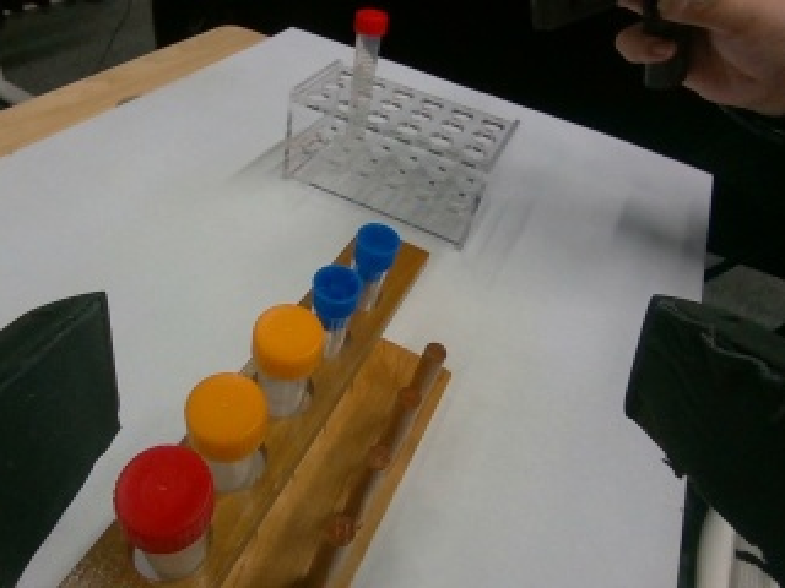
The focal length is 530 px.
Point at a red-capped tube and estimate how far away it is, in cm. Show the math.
Position in the image: (165, 503)
Opposite edges: (118, 519), (211, 507)
Size in pixels = sqrt((211 - 118)**2 + (519 - 507)**2) = 94 px
True size ~ 1.9 cm
Depth = focal length * true size / size in pixels = 530 * 1.9 / 94 = 10.7 cm
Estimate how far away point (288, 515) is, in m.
0.228
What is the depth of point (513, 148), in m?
0.512
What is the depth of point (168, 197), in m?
0.397
